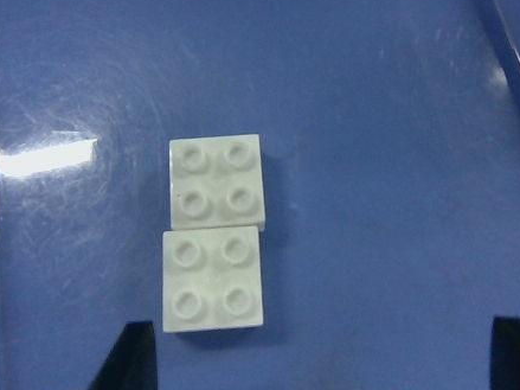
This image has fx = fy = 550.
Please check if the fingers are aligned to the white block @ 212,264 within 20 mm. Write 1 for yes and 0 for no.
0
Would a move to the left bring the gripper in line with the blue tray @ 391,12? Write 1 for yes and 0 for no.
0
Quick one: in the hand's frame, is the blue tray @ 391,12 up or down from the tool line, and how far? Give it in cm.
It's 10.1 cm up.
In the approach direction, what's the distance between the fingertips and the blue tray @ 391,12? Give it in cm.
9.1 cm more.
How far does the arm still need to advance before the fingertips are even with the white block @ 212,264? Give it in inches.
About 0.9 in, forward only.
